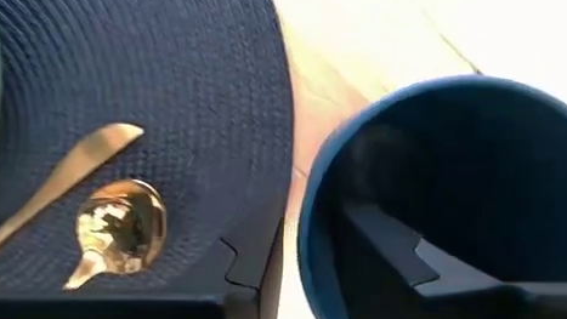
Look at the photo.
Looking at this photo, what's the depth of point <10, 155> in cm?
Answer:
19.8
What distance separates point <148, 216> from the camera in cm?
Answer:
18.7
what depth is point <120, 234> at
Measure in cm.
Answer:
18.2
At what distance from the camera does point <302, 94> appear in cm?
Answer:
19.0
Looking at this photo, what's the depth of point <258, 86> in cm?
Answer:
19.0
